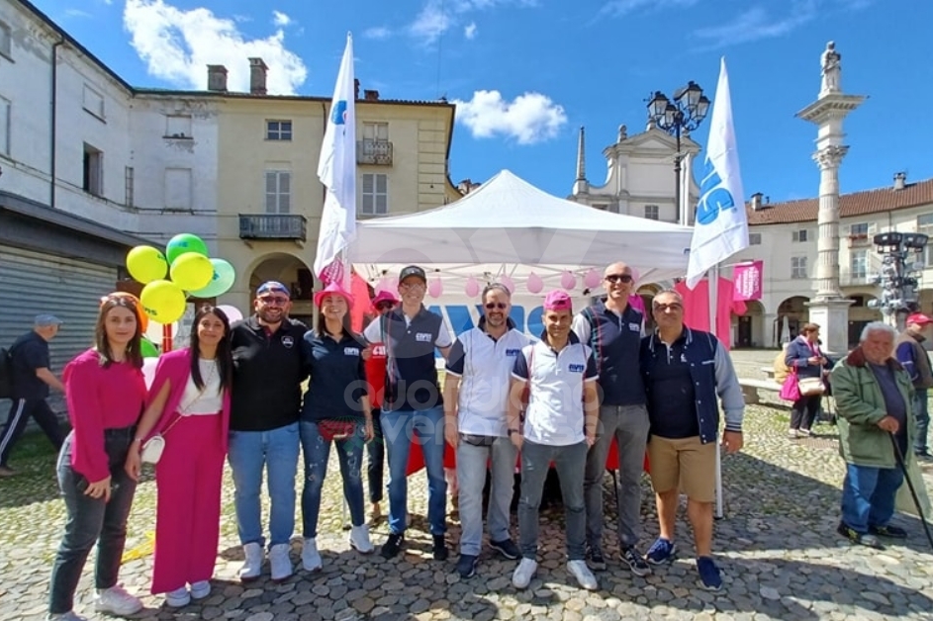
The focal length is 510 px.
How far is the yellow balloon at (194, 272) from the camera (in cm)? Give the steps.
Edge pixels: (169, 271), (213, 271)
Actual size ≈ 34.3 cm
Size in the image = 213 − 169 = 44 px
Depth = focal length × actual size ÷ size in the image = 510 × 34.3 ÷ 44 = 397.6 cm
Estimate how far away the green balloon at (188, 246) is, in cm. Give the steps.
Edge pixels: (165, 253), (205, 243)
Actual size ≈ 36.7 cm
Size in the image = √((205 − 165)² + (253 − 243)²) = 41 px
Depth = focal length × actual size ÷ size in the image = 510 × 36.7 ÷ 41 = 456.5 cm
